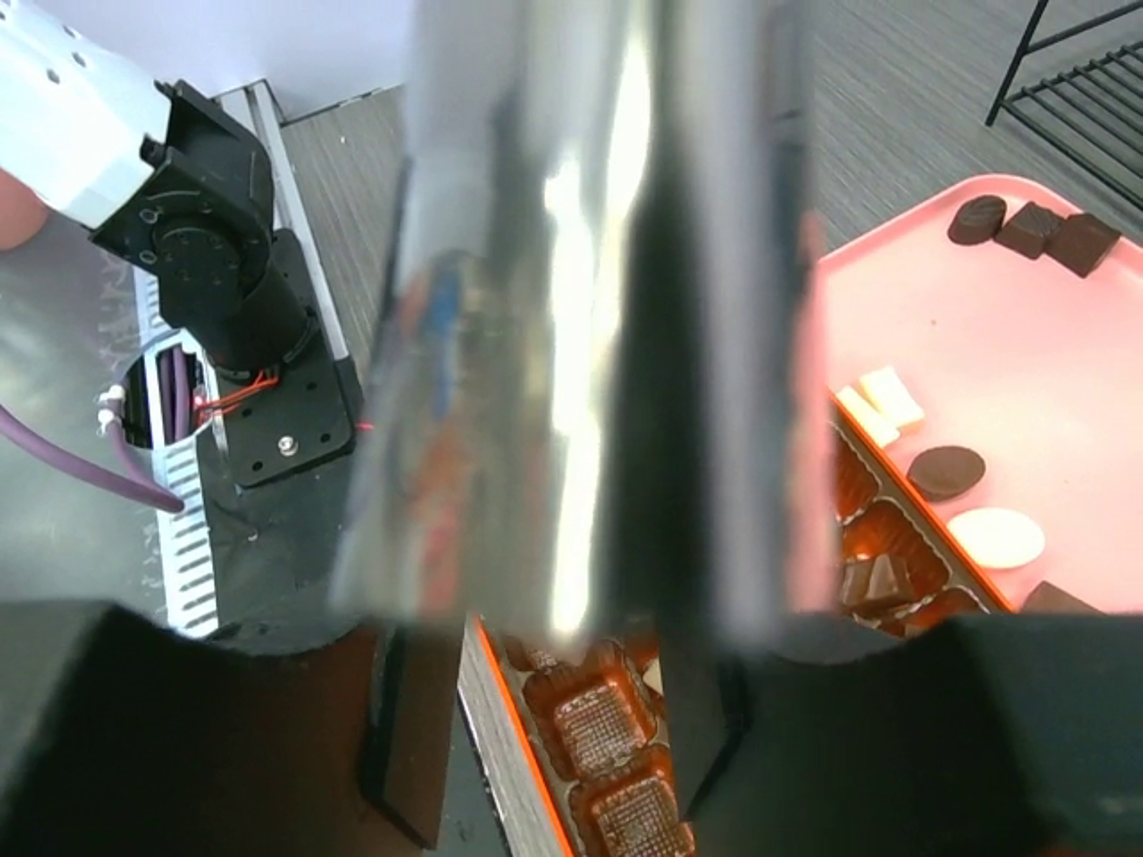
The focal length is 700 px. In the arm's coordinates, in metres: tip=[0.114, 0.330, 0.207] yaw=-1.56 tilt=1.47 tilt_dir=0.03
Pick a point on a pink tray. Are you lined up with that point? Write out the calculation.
Pink tray: pixel (1018, 352)
Where the gripper would land if lowered straight down: (624, 706)
Gap right in the image ≈ 0.217 m
Gap up in the image ≈ 0.173 m
Image right, in the arm's axes = (cos(yaw), sin(yaw)) = (cos(-1.56), sin(-1.56)) = (0.011, -1.000)
Image up, in the arm's axes = (-sin(yaw), cos(yaw)) = (1.000, 0.011)
Move = gap right × image right + gap up × image up = 0.217 × (0.011, -1.000) + 0.173 × (1.000, 0.011) = (0.175, -0.215) m
New position = tip + move = (0.114, 0.330) + (0.175, -0.215) = (0.289, 0.115) m
Distance to move = √(0.175² + (-0.215)²) = 0.277 m
Lined up (within 0.02 m)? 0.277 ≥ 0.02, so no
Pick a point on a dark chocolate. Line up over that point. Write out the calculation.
Dark chocolate: pixel (977, 222)
Where the gripper would land if lowered straight down: (624, 706)
Gap right in the image ≈ 0.217 m
Gap up in the image ≈ 0.258 m
Image right, in the arm's axes = (cos(yaw), sin(yaw)) = (cos(-1.56), sin(-1.56)) = (0.011, -1.000)
Image up, in the arm's axes = (-sin(yaw), cos(yaw)) = (1.000, 0.011)
Move = gap right × image right + gap up × image up = 0.217 × (0.011, -1.000) + 0.258 × (1.000, 0.011) = (0.260, -0.214) m
New position = tip + move = (0.114, 0.330) + (0.260, -0.214) = (0.374, 0.116) m
Distance to move = √(0.260² + (-0.214)²) = 0.337 m
Lined up before moving (within 0.02 m)? 0.337 ≥ 0.02, so no
